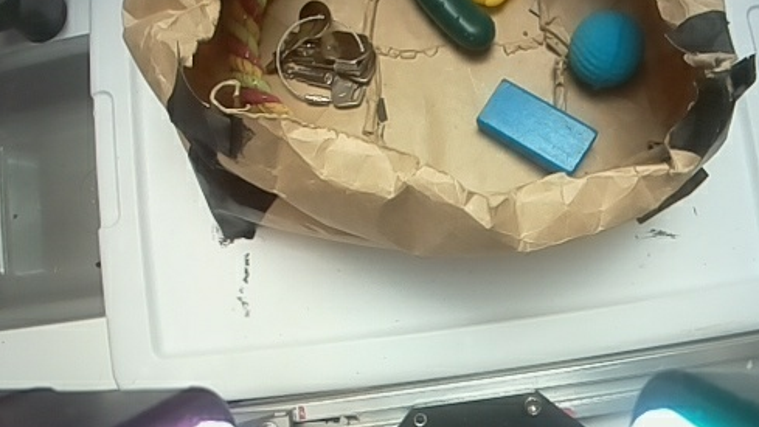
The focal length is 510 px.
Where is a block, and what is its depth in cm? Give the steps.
Pixel: (536, 126)
Opposite edges: (487, 102), (584, 158)
Size in pixels = √((584 - 487)² + (158 - 102)²) = 112 px
True size ≈ 6.0 cm
Distance from the camera = focal length × true size / size in pixels = 510 × 6.0 / 112 = 27.3 cm
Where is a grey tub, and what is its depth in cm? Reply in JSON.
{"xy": [27, 218], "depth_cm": 29.2}
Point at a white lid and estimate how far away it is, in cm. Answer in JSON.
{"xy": [416, 309], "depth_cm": 28.3}
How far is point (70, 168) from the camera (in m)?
0.294
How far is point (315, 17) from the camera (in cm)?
29.1
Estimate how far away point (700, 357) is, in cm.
27.8
